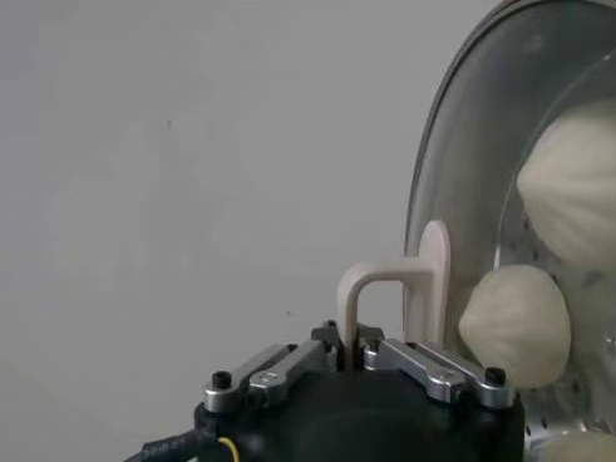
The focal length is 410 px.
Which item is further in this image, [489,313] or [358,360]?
[489,313]

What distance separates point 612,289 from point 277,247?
1.168 ft

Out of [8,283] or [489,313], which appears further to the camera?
[8,283]

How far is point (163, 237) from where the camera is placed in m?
0.50

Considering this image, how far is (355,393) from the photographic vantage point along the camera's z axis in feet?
0.53

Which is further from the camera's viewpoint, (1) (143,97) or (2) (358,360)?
(1) (143,97)

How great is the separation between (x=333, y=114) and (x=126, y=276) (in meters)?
0.32

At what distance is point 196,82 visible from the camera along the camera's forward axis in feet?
1.58

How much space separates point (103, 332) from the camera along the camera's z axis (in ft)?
1.69

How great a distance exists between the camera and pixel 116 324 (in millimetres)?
515

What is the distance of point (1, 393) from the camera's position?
529 mm

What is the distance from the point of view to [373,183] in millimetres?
492

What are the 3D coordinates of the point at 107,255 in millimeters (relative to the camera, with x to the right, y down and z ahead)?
(-243, 30, 507)

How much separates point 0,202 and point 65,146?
0.11 m

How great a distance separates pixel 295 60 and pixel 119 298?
0.35 meters

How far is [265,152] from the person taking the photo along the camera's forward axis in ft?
1.60

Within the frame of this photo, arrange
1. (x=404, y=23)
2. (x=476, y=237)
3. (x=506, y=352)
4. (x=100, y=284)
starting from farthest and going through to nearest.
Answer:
(x=100, y=284) > (x=404, y=23) > (x=476, y=237) > (x=506, y=352)

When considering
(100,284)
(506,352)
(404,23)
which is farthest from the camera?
(100,284)

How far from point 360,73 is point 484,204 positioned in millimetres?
259

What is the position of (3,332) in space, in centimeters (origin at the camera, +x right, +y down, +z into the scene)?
(-37.9, 12.6, 52.2)

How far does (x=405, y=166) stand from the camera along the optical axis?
1.607 ft

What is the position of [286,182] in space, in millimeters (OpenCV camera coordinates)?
(-25, -57, 492)

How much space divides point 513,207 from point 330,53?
0.972ft
